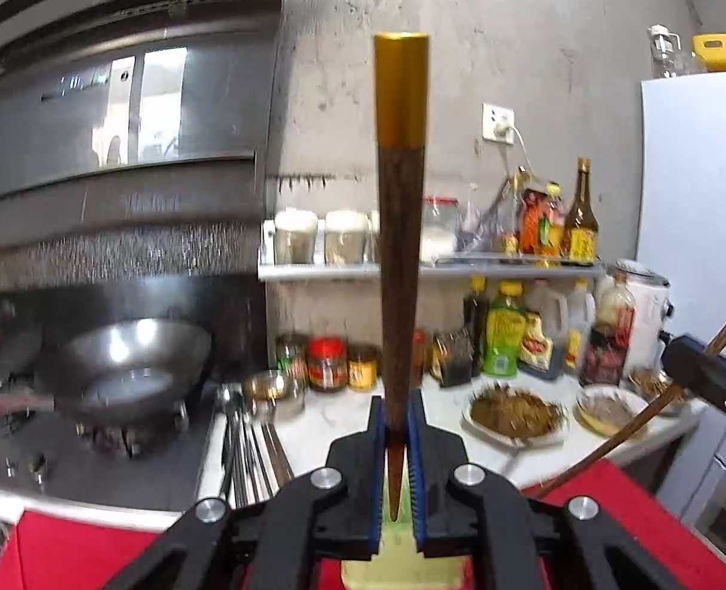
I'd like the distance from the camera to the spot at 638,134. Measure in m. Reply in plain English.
The photo places the spot at 638,134 at a depth of 0.848m.
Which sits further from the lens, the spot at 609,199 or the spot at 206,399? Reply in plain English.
Of the spot at 206,399 and the spot at 609,199, the camera is farther from the spot at 609,199.
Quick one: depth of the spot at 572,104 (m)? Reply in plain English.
The spot at 572,104 appears at a camera distance of 0.788m.
